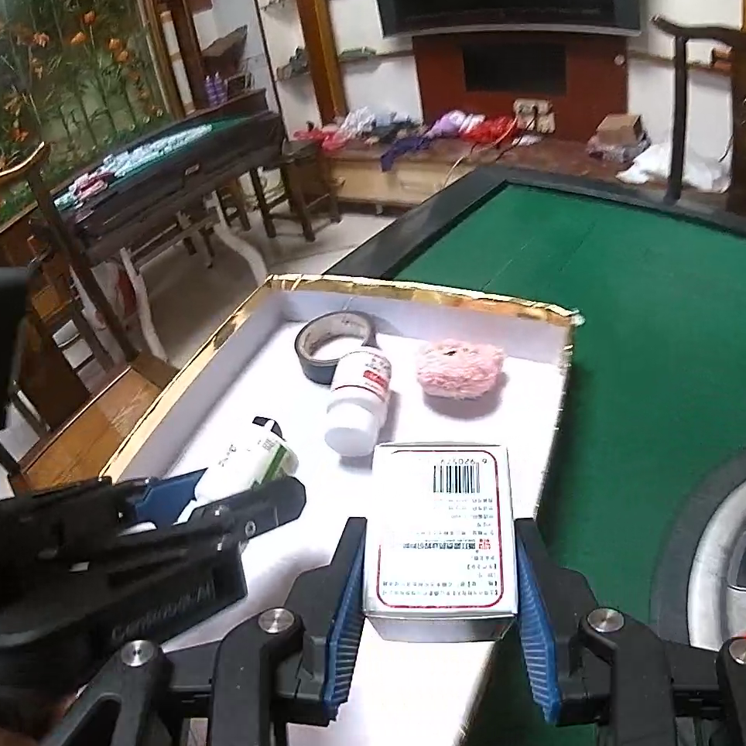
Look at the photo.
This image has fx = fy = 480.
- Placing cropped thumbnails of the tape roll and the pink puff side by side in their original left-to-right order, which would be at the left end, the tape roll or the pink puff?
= the tape roll
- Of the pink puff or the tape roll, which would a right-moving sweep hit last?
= the pink puff
